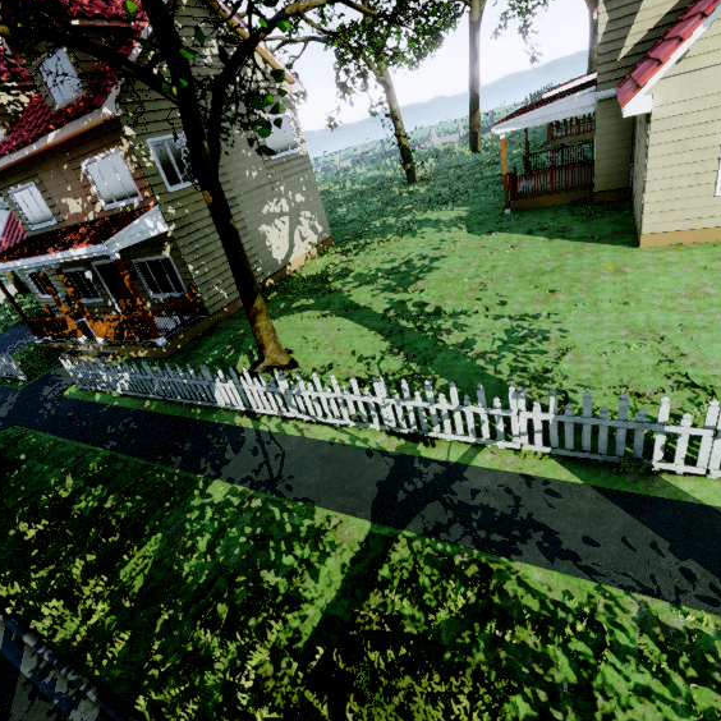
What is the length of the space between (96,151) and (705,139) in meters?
15.0

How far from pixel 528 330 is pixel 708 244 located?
5219mm

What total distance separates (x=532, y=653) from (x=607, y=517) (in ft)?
5.81

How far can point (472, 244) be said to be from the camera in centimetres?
1382

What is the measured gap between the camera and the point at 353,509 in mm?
5670

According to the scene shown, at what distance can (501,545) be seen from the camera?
15.5 ft

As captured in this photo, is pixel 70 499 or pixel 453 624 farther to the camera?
pixel 70 499

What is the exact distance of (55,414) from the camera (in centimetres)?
1069

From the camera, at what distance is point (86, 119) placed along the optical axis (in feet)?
33.4

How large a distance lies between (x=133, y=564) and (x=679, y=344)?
29.7 feet

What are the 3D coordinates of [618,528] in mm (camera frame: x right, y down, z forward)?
(2830, 1844, 4563)

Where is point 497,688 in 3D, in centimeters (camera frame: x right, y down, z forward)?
(121, 289, 367)

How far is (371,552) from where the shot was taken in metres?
5.06

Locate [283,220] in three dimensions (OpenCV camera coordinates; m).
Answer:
(-3.04, -5.51, 15.94)

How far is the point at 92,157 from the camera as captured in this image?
11513mm

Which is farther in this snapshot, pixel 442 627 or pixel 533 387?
pixel 533 387

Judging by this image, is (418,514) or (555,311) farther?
(555,311)

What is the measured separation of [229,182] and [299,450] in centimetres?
1052

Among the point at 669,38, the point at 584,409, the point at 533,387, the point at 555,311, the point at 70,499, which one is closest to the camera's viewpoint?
the point at 584,409

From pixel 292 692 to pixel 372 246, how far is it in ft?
49.7

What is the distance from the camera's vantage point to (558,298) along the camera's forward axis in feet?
29.8

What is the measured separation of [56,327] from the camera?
14.5m

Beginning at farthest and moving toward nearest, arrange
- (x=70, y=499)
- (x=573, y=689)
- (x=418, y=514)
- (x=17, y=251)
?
1. (x=17, y=251)
2. (x=70, y=499)
3. (x=418, y=514)
4. (x=573, y=689)
